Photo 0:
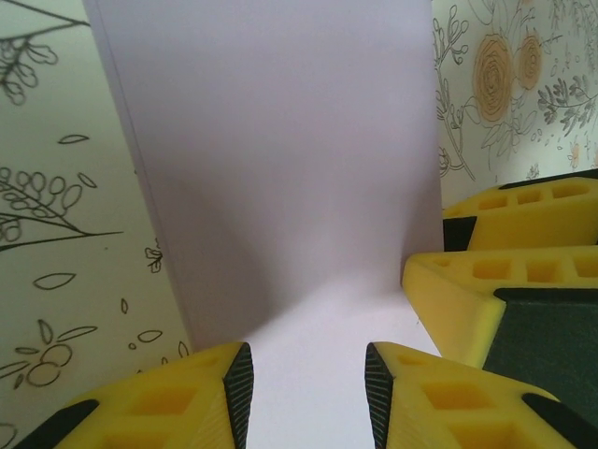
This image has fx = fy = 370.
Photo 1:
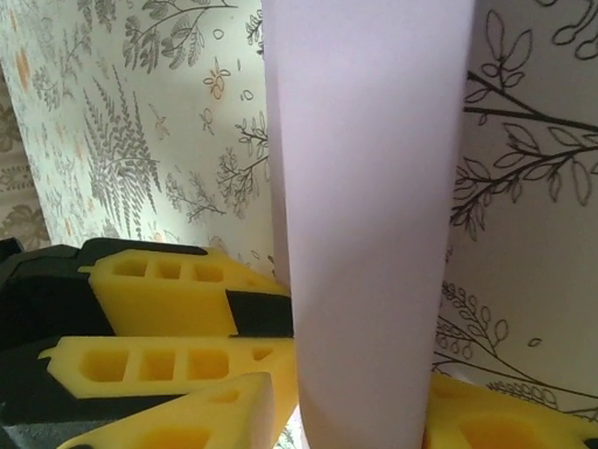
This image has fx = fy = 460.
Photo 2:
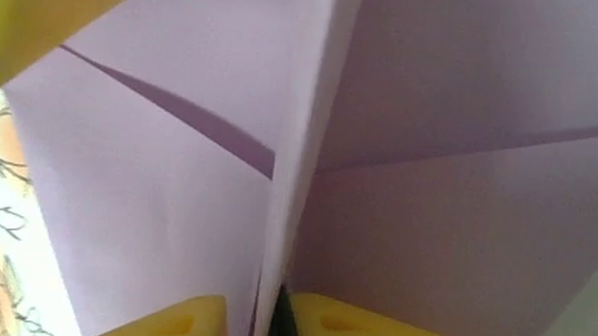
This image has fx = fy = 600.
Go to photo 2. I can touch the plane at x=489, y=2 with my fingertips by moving 1.4 in right, 1.8 in up and 0.6 in forward.
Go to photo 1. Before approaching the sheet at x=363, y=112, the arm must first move 0.1 in right and 2.4 in up.
